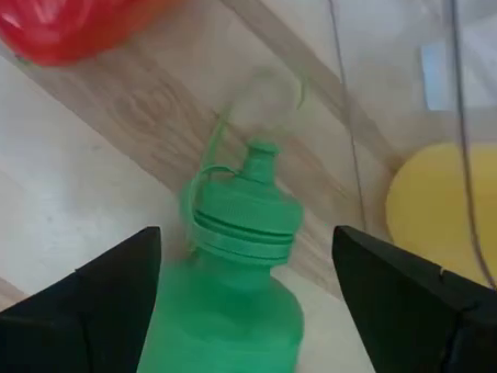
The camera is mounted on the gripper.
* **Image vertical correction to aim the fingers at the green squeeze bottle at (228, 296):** Down
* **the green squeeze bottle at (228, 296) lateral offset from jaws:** Left 6 millimeters
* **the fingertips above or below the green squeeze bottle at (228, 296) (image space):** Above
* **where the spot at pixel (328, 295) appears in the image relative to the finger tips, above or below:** Below
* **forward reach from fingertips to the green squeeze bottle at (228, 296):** 24 millimeters
